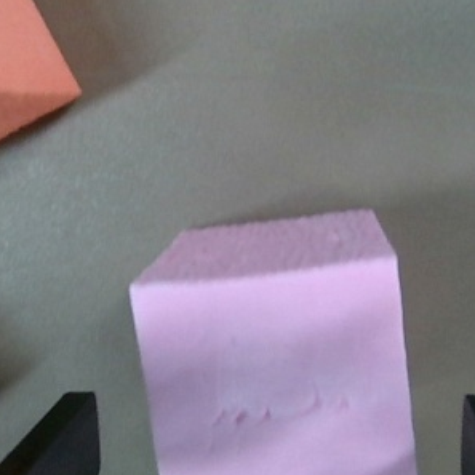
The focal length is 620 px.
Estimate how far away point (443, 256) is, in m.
0.197
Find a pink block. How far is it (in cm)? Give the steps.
Position in the image: (269, 323)
Opposite edges: (147, 388), (404, 359)
Size in pixels = √((404 − 147)² + (388 − 359)²) = 259 px
Real size ≈ 5.9 cm
Distance = focal length × real size / size in pixels = 620 × 5.9 / 259 = 14.1 cm
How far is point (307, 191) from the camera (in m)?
0.194
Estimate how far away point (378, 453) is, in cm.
14.3
